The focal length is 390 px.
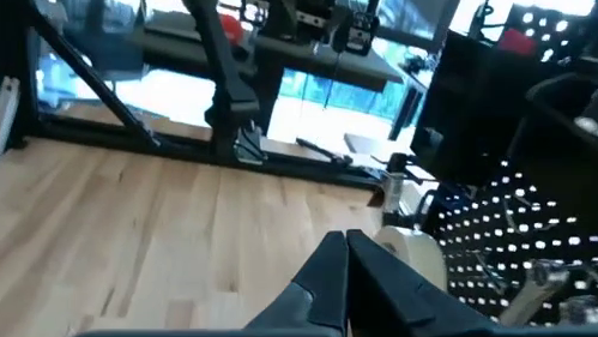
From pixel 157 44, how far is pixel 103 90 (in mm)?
393

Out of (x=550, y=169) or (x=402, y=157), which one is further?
(x=402, y=157)

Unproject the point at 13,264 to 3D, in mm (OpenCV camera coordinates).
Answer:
(-349, 117, 476)

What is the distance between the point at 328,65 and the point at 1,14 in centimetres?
72.5

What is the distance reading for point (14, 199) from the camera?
1.885 feet

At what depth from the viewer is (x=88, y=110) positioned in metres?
0.856

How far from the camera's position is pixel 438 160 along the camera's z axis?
0.378 metres

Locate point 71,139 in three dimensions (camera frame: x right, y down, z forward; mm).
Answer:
(-435, -55, 752)

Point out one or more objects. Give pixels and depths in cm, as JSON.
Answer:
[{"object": "board", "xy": [567, 205], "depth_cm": 19.8}]

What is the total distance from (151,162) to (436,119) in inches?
22.32

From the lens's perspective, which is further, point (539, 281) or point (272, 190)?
point (272, 190)

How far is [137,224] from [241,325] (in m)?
0.236

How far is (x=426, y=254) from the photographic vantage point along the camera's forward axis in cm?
35.4

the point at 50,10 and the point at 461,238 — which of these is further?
the point at 50,10

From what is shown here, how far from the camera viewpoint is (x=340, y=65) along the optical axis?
1.099 m

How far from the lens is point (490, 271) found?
362 mm

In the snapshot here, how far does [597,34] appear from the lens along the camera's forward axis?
0.300m

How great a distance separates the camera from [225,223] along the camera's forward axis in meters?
0.648
